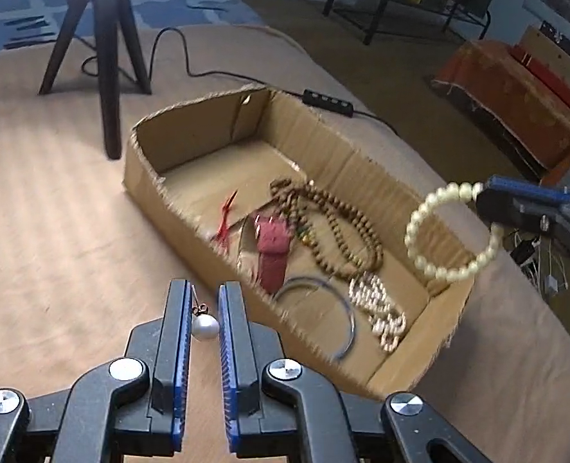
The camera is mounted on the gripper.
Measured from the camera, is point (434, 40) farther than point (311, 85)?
yes
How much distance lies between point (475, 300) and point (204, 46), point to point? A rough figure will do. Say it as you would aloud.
forty-eight centimetres
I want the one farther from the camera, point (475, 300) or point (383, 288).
point (475, 300)
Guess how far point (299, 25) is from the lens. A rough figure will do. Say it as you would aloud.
one hundred sixty-three centimetres
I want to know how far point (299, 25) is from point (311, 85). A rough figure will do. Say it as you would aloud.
one hundred thirty-one centimetres
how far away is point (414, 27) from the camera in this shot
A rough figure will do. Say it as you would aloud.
two hundred twenty-nine centimetres
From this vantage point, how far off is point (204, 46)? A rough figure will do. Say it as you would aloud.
fifty-one centimetres
